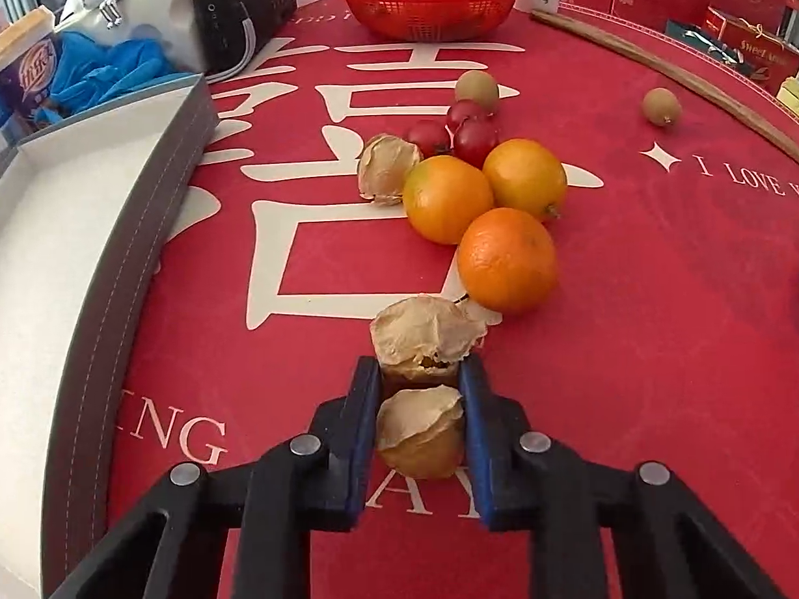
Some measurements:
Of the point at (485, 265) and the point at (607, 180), the point at (607, 180) is lower.
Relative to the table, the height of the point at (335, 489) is 2 inches.
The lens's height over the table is 5 inches.
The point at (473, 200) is 1 inch above the table.
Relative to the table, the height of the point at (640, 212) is 0 inches.
